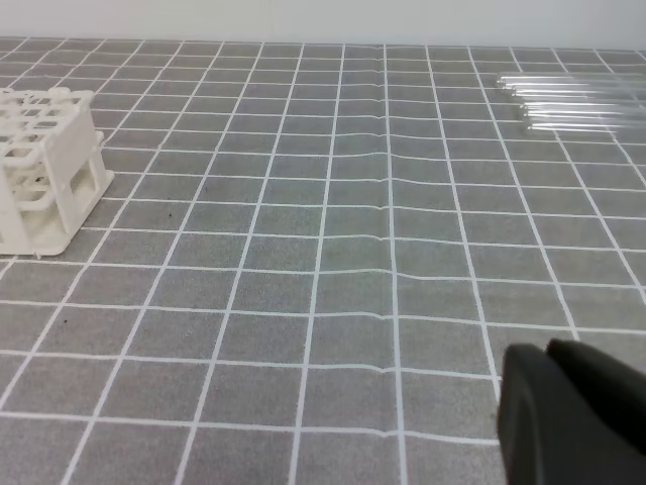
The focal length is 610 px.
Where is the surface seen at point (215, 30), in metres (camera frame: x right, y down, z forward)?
(-0.112, -0.266, 0.718)

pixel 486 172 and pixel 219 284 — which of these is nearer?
pixel 219 284

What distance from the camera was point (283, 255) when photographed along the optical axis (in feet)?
1.25

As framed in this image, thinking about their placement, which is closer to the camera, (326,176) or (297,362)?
(297,362)

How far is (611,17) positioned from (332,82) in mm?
322

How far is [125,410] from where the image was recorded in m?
0.28

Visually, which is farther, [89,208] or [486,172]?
[486,172]

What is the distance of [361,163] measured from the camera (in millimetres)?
477

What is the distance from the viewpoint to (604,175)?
458 mm

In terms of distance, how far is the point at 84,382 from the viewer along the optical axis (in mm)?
299

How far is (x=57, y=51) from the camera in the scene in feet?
2.30

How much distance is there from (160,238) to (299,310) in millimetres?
115

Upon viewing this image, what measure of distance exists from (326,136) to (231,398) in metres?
0.28

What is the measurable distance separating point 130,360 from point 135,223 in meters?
0.13

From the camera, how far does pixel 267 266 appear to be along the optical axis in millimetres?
372

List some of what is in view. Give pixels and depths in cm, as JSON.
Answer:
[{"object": "loose test tubes", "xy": [570, 101], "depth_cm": 56.9}]

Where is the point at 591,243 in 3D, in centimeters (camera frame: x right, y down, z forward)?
(17.6, -1.0, 38.9)

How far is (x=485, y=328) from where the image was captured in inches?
12.86
